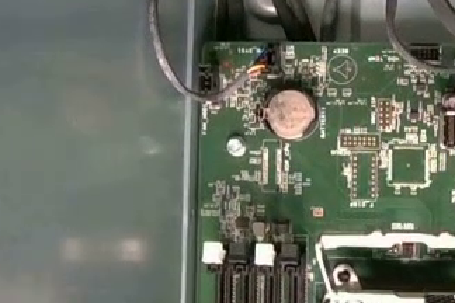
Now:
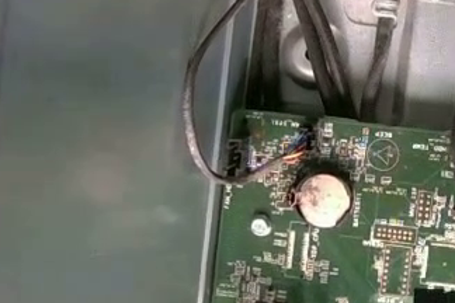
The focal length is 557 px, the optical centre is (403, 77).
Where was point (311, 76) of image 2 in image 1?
[273, 11]
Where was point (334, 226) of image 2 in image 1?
[303, 138]
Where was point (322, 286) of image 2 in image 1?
[297, 197]
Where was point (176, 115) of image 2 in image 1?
[143, 33]
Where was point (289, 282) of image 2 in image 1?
[267, 196]
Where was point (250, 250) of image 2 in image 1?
[228, 170]
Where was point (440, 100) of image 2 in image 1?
hidden
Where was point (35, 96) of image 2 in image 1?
out of view
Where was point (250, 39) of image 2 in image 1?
out of view
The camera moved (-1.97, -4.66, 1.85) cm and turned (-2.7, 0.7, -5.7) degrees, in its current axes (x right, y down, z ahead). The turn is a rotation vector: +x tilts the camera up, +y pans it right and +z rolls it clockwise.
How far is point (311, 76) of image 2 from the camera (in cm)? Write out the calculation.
Match in image 1: (273, 11)
Lens distortion: small
Without the rotation = (273, 11) rotated by (2.7, -0.7, 5.7) degrees = (273, -29)
Parallax in y = -29 - 76 = -105 px
Pixels from centre = -29 - 77 = -106 px
Depth = (focal length · move down - pixels from centre · move ahead) / parallax = (557 · (-4.66) - (-106) · 1.85) / (-105) = (-2595.62 - (-196.1)) / (-105) = -2399.52 / (-105) = 22.9 cm
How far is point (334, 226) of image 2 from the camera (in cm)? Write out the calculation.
Match in image 1: (303, 138)
Lens distortion: small
Without the rotation = (303, 138) rotated by (2.7, -0.7, 5.7) degrees = (292, 101)
Parallax in y = 101 - 226 = -125 px
Pixels from centre = 101 - 77 = 24 px
Depth = (focal length · move down - pixels from centre · move ahead) / parallax = (557 · (-4.66) - 24 · 1.85) / (-125) = (-2595.62 - 44.4) / (-125) = -2640.02 / (-125) = 21.1 cm
